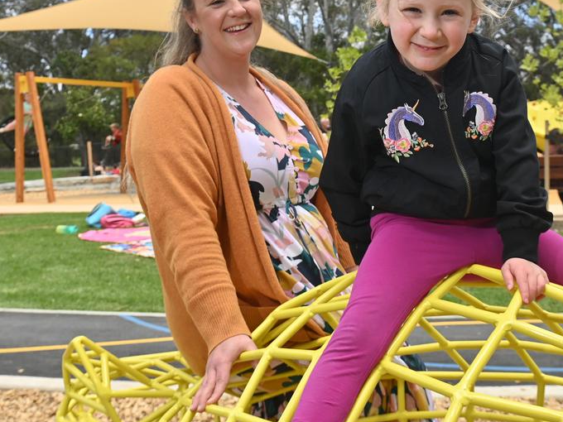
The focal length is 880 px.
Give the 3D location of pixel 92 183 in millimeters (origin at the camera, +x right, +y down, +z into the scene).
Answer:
(-5238, -767, 24773)

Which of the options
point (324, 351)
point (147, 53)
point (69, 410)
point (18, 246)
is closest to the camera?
point (324, 351)

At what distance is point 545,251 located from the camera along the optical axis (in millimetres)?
1943

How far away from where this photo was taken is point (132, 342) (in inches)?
225

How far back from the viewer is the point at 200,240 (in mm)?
2064

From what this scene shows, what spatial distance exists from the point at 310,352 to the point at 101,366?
1038 mm

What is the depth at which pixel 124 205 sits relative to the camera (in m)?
17.9

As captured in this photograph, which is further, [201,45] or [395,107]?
[201,45]

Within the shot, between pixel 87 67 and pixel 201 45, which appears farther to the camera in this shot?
pixel 87 67

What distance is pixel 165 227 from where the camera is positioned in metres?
2.10

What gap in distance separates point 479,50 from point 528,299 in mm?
662

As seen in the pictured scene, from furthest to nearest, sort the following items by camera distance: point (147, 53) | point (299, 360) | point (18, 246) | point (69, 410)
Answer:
point (147, 53) → point (18, 246) → point (69, 410) → point (299, 360)

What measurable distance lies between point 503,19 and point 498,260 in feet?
2.15

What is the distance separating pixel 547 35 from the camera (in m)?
35.8

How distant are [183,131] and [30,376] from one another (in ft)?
10.9

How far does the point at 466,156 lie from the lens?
198 cm

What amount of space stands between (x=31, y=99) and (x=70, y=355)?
17.1 meters

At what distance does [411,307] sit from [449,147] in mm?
379

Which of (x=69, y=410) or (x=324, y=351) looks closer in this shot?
(x=324, y=351)

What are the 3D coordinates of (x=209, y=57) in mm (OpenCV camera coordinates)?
(-194, -412, 2385)

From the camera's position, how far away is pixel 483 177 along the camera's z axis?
196 cm

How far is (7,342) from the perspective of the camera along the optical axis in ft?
19.5

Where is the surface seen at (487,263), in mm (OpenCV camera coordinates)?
(468, 120, 1977)
